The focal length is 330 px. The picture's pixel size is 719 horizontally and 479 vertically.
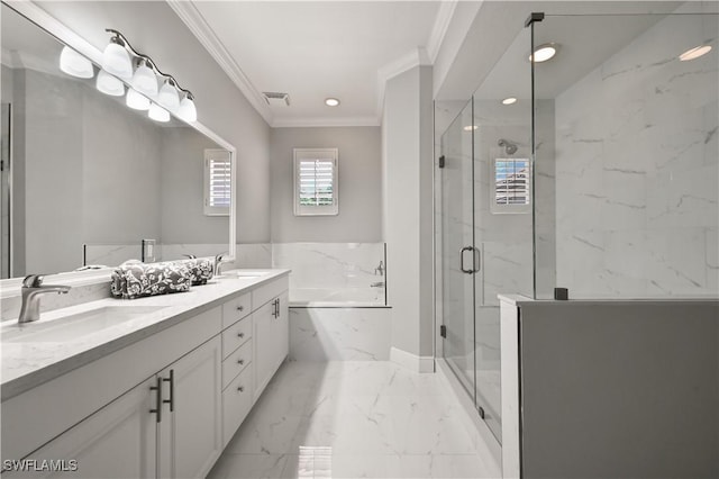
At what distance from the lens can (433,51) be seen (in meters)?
2.66

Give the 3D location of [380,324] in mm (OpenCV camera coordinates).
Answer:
(193, 788, 3055)

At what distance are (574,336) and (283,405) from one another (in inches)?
70.8

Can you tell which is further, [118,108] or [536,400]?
[118,108]

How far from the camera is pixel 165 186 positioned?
1937 mm

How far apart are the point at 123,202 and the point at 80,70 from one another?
1.91 ft

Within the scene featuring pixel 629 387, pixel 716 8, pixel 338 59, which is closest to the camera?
pixel 629 387

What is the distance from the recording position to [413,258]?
9.38ft

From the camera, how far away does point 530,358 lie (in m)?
1.26

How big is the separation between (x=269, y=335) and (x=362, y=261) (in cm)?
192

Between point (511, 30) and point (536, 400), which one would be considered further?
point (511, 30)

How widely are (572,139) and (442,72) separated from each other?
119 centimetres

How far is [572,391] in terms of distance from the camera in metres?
1.26

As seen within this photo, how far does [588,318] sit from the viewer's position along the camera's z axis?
4.12 feet

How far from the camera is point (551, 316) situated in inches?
49.5

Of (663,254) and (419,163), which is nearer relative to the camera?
(663,254)

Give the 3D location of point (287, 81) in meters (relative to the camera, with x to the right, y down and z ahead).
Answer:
(-0.71, -1.54, 3.21)

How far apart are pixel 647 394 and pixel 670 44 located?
5.31 ft

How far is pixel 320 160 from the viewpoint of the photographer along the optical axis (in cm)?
418

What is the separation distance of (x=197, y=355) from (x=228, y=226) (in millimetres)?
1746

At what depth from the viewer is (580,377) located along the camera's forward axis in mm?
1258

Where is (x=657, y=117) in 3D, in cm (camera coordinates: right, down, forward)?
(151, -62, 167)

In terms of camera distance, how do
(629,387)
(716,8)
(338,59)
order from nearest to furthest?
(629,387), (716,8), (338,59)
